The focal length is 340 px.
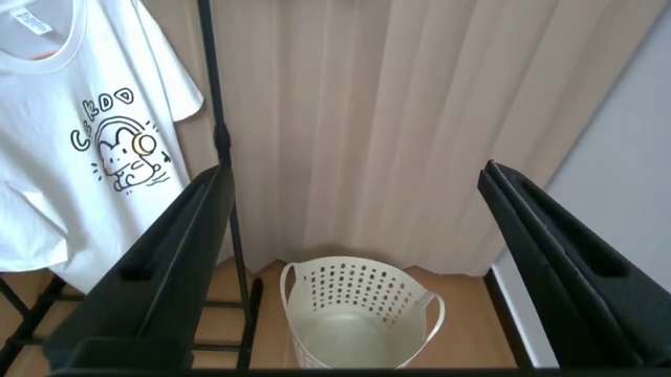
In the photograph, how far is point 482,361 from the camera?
3.997 ft

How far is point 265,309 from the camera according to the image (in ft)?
4.18

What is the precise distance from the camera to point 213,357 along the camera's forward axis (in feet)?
3.67

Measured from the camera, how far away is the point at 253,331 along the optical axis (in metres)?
1.20

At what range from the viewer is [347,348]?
3.799 feet

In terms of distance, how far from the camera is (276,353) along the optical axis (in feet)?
3.80

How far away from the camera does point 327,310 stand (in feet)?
4.06
